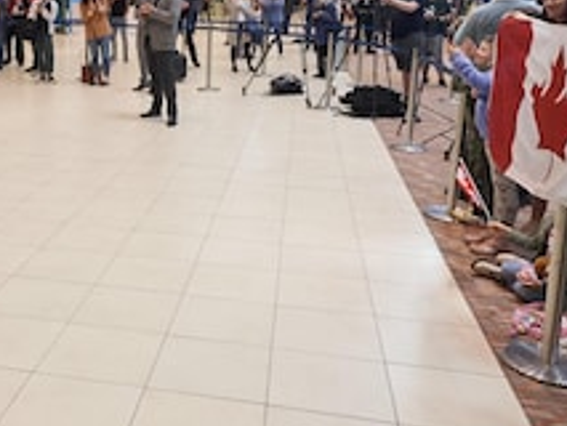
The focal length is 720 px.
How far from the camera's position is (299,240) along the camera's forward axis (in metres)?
4.83

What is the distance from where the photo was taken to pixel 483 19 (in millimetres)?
5059

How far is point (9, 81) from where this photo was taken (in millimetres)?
11066

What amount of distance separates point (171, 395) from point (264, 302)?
1.04 metres

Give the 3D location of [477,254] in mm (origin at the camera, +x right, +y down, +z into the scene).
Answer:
(1080, 200, 4847)

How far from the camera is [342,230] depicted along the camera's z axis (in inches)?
201

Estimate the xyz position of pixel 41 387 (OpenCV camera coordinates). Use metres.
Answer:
(-0.97, 0.68, 2.84)

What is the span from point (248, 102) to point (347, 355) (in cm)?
699

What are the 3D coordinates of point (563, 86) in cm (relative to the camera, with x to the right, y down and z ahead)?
(118, -60, 356)

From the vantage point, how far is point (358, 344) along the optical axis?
11.7ft

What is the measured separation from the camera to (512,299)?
426 cm

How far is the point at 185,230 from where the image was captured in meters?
4.83

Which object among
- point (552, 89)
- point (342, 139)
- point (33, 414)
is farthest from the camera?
point (342, 139)

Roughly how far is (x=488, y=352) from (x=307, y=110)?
632 centimetres

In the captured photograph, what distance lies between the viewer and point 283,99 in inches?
410

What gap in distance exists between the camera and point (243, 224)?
199 inches

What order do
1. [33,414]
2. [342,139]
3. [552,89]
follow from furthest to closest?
1. [342,139]
2. [552,89]
3. [33,414]

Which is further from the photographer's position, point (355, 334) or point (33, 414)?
point (355, 334)

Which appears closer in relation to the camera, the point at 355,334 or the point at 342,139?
the point at 355,334

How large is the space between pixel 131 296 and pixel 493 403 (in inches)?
65.4

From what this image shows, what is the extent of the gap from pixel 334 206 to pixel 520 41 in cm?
210

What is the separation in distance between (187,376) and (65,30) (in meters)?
19.1
